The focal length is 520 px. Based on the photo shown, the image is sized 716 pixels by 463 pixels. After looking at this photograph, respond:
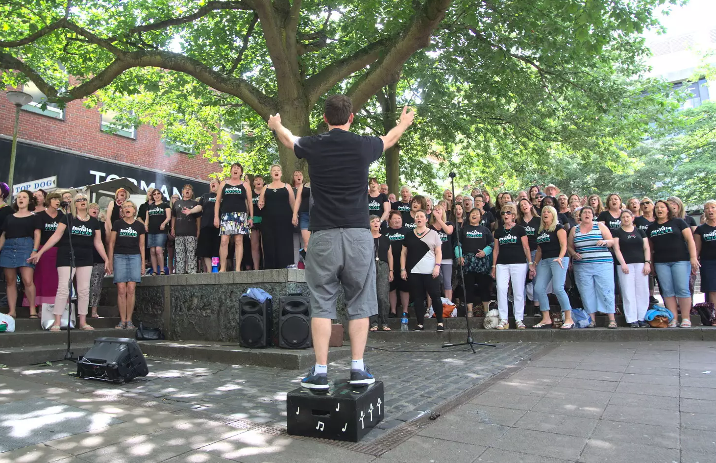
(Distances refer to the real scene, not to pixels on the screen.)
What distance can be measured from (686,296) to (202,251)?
27.6ft

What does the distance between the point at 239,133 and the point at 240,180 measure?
12064 mm

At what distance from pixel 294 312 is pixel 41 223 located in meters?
4.83

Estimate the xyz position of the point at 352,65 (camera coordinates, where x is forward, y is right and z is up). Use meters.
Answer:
(11.28, -0.12, 3.61)

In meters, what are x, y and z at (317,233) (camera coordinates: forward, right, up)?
(3.91, -0.31, -0.01)

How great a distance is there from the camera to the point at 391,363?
22.1 ft

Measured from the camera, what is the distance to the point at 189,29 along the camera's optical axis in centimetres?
1401

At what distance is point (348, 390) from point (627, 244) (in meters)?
6.99

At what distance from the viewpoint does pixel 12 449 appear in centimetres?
330

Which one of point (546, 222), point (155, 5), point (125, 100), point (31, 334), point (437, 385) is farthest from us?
point (125, 100)

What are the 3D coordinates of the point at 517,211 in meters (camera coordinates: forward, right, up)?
(9.70, 2.94, 0.36)

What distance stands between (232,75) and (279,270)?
6.03 meters

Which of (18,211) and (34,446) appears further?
(18,211)

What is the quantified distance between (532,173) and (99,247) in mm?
19471

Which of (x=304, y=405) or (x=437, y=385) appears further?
(x=437, y=385)

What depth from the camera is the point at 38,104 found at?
1820 cm

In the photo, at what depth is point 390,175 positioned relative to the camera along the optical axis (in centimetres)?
1651

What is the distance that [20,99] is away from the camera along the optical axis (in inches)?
521

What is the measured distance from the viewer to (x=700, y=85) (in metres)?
36.0

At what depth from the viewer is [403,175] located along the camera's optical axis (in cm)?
1974

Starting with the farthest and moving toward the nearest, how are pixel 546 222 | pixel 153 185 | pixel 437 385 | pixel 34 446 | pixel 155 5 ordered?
pixel 153 185, pixel 155 5, pixel 546 222, pixel 437 385, pixel 34 446

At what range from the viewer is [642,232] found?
9145 mm

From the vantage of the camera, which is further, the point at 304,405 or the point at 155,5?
the point at 155,5
